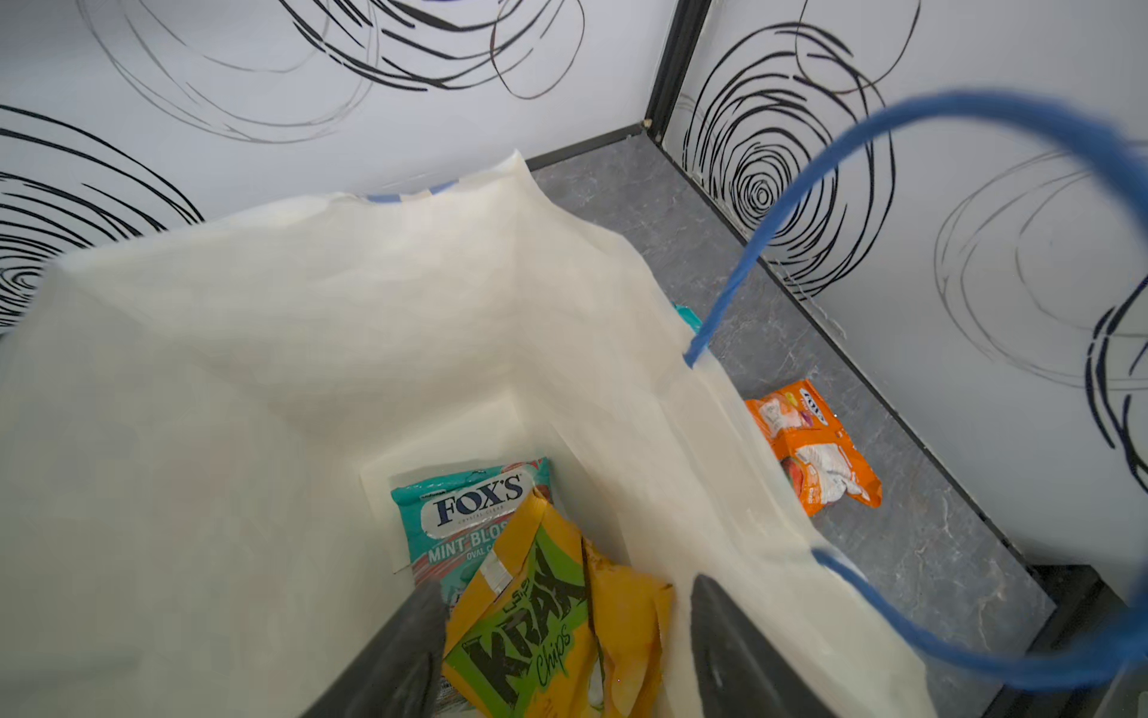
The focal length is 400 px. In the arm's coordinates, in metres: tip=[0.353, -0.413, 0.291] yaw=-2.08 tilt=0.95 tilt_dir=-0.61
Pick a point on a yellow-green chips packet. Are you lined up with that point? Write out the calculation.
Yellow-green chips packet: pixel (540, 621)
Going straight down, the gripper lands at: (522, 590)
Error right in the image: about 0.013 m
Error up in the image: about -0.018 m
Image right, in the arm's axes = (cos(yaw), sin(yaw)) = (cos(-2.08), sin(-2.08)) = (-0.487, -0.873)
Image up, in the arm's axes = (-sin(yaw), cos(yaw)) = (0.873, -0.487)
Move = error right * image right + error up * image up = 0.013 * (-0.487, -0.873) + (-0.018) * (0.873, -0.487) = (-0.022, -0.003) m
New position = tip + move = (0.353, -0.413) + (-0.022, -0.003) = (0.331, -0.416) m
Length of the move = sqrt((-0.022)^2 + (-0.003)^2) = 0.022 m
Lined up (within 0.02 m)? 0.022 >= 0.02, so no
